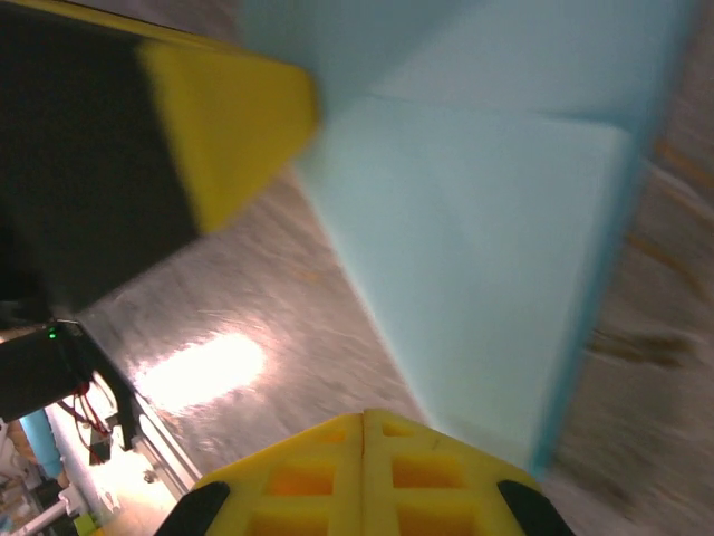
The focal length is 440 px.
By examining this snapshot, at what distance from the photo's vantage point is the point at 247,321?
16.0cm

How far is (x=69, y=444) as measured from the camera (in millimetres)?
618

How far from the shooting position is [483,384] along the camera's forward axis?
95 millimetres

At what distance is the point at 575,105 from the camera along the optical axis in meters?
0.067

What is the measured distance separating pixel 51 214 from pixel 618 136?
95 millimetres

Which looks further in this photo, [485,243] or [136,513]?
[136,513]

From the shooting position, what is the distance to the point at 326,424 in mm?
84

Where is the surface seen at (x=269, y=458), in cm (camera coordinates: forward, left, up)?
(7.1, 1.5, -3.1)

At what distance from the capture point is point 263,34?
109 mm

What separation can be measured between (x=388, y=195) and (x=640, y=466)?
0.071 meters

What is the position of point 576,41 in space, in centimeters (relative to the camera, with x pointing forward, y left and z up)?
(6.5, -3.3, 3.4)

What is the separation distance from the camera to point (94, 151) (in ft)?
0.244

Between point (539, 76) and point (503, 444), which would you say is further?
point (503, 444)

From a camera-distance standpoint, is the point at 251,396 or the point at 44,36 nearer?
the point at 44,36

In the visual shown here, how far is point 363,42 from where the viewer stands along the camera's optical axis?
0.090 metres

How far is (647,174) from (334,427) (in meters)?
0.068

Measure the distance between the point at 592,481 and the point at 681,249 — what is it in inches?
1.93

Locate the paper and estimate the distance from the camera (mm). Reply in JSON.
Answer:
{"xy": [480, 223], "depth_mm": 84}
